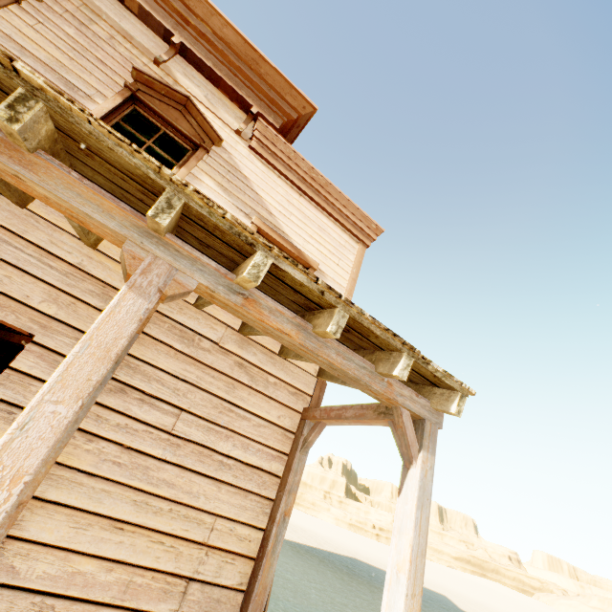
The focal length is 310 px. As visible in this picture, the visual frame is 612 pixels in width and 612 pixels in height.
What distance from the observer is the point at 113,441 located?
2947 mm

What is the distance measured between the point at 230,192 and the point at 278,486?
406 centimetres

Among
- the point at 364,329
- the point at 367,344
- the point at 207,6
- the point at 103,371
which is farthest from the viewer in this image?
the point at 207,6

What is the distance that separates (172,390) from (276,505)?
1.79 m

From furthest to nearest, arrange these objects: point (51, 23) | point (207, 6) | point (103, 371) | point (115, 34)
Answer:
point (207, 6), point (115, 34), point (51, 23), point (103, 371)

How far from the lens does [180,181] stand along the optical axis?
63.0 inches

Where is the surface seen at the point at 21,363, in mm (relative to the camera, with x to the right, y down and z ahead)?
(-2551, 519, 2744)

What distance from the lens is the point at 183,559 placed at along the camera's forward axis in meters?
2.98

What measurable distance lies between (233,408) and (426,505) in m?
2.25

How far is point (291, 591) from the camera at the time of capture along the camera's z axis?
898 centimetres

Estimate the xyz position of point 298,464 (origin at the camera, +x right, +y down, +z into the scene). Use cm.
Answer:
(-9, 194, 375)

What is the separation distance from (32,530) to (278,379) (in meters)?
2.61

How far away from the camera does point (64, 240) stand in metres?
3.21

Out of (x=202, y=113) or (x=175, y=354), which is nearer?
(x=175, y=354)

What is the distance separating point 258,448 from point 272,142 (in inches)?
187

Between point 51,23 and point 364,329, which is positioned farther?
point 51,23

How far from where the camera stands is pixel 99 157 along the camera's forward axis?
164cm

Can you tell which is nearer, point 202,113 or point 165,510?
point 165,510

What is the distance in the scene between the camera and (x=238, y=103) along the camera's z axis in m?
5.14

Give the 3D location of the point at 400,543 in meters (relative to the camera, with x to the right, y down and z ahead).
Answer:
(0.67, 1.70, 2.19)

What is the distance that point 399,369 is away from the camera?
222 cm

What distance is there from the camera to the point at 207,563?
3.08 m

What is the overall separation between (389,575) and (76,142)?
10.9 ft
